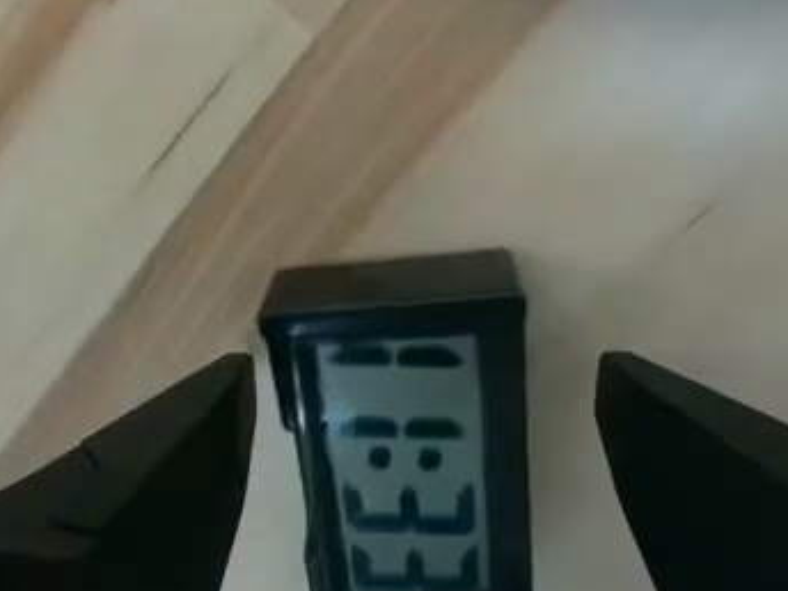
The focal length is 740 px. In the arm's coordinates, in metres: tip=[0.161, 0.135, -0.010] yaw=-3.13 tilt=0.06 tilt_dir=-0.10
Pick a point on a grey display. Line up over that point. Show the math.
Grey display: pixel (415, 456)
Where the gripper would land: (432, 378)
Error right in the image ≈ -0.003 m
Error up in the image ≈ -0.001 m
Image right, in the arm's axes = (cos(yaw), sin(yaw)) = (cos(-3.13), sin(-3.13)) = (-1.000, -0.012)
Image up, in the arm's axes = (-sin(yaw), cos(yaw)) = (0.012, -1.000)
Move = error right · image right + error up · image up = -0.003 · (-1.000, -0.012) + (-0.001) · (0.012, -1.000) = (0.003, 0.001) m
New position = tip + move = (0.161, 0.135) + (0.003, 0.001) = (0.164, 0.136) m
Distance to move = √(0.003² + 0.001²) = 0.003 m
Already lined up (within 0.02 m)? 0.003 < 0.02, so yes
